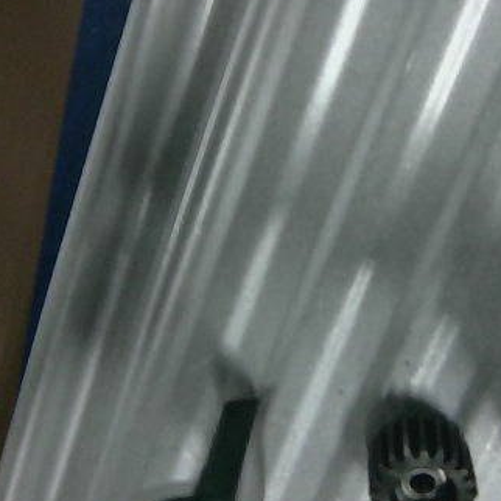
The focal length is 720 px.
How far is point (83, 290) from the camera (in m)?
0.144
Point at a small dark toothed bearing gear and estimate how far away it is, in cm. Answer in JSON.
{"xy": [423, 484], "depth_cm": 14.3}
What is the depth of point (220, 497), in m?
0.115
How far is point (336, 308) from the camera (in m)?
0.144
